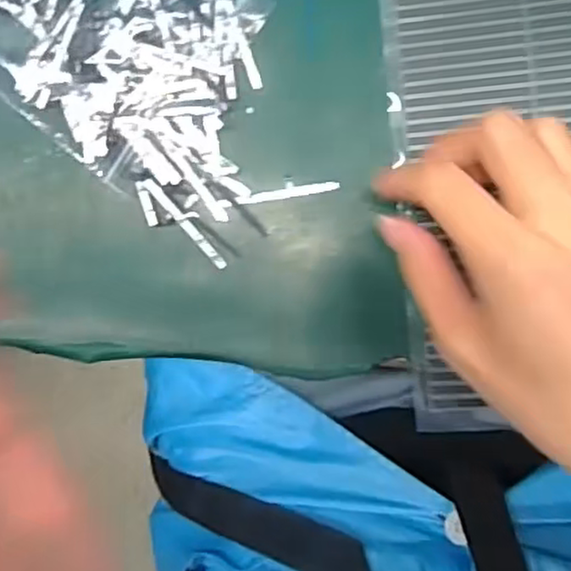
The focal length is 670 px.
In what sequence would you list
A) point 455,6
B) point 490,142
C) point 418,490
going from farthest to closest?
point 418,490 → point 455,6 → point 490,142

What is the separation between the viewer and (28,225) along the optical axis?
357mm

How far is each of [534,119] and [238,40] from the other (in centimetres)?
15.4

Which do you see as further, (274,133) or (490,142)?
(274,133)

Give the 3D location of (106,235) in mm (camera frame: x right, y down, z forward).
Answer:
(-96, -27, 349)

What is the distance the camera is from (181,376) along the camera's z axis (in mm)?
547

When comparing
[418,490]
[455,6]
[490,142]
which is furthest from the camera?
[418,490]

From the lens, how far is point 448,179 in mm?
264

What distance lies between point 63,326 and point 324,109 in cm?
17.9

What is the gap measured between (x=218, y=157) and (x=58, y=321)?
123 millimetres

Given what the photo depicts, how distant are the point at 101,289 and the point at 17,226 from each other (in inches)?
2.36

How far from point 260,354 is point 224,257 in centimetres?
5.3

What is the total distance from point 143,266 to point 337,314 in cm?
10.4

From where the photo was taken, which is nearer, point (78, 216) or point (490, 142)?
point (490, 142)

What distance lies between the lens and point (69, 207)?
1.156ft

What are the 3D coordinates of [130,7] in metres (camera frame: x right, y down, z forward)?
(-0.083, -0.149, 0.339)

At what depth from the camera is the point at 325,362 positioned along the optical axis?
0.345 m

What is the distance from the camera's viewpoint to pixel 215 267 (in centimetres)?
34.7

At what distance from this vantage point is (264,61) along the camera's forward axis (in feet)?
1.113

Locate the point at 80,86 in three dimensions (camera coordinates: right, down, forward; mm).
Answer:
(-109, -106, 339)

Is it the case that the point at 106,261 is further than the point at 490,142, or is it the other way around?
the point at 106,261

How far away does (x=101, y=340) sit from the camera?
35.3 cm

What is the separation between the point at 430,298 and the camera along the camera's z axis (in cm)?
27.8
